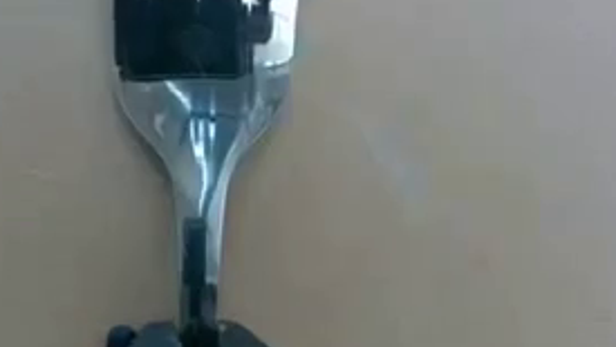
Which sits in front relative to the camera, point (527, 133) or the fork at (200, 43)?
The fork at (200, 43) is closer.
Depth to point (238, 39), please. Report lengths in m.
0.114 m or so.
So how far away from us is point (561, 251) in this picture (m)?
I'd say 0.139 m.
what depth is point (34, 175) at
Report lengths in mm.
Estimated at 115 mm.
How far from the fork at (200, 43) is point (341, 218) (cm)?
roughly 3.9 cm
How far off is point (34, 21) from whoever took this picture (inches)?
Looks like 4.4 in.
